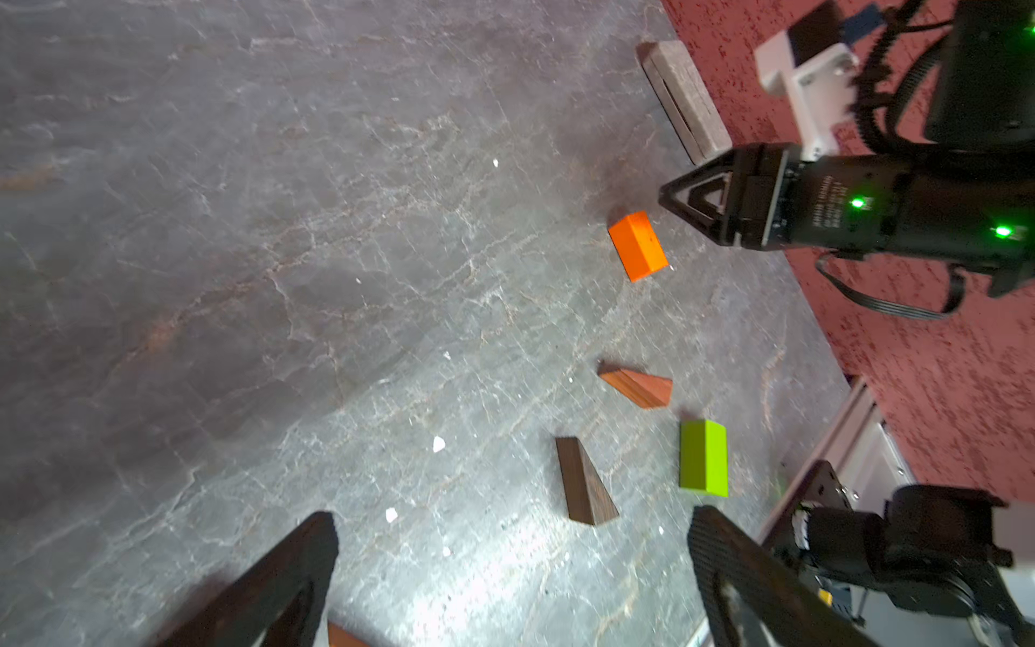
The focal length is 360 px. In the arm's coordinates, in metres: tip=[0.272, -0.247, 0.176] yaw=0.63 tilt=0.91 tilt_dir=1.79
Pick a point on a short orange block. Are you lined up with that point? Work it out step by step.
Short orange block: pixel (634, 239)
Spot straight below the gripper: (396, 488)
Error right in the picture ≈ 0.208 m
Error up in the picture ≈ 0.214 m
Picture right, in the arm's axes = (cos(yaw), sin(yaw)) = (cos(0.63), sin(0.63)) = (0.808, 0.589)
Picture up, in the arm's axes = (-sin(yaw), cos(yaw)) = (-0.589, 0.808)
Move = error right × picture right + error up × picture up = 0.208 × (0.808, 0.589) + 0.214 × (-0.589, 0.808) = (0.042, 0.295) m
Goal = tip + move = (0.272, -0.247) + (0.042, 0.295) = (0.314, 0.048) m
Distance to move = √(0.042² + 0.295²) = 0.298 m
Lined up (within 0.02 m)? 0.298 ≥ 0.02, so no
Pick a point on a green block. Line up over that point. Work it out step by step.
Green block: pixel (702, 434)
Spot straight below the gripper: (396, 488)
Error right in the picture ≈ 0.273 m
Error up in the picture ≈ 0.036 m
Picture right, in the arm's axes = (cos(yaw), sin(yaw)) = (cos(0.63), sin(0.63)) = (0.808, 0.589)
Picture up, in the arm's axes = (-sin(yaw), cos(yaw)) = (-0.589, 0.808)
Move = error right × picture right + error up × picture up = 0.273 × (0.808, 0.589) + 0.036 × (-0.589, 0.808) = (0.199, 0.190) m
Goal = tip + move = (0.272, -0.247) + (0.199, 0.190) = (0.471, -0.057) m
Distance to move = √(0.199² + 0.190²) = 0.275 m
Already lined up (within 0.02 m)? 0.275 ≥ 0.02, so no
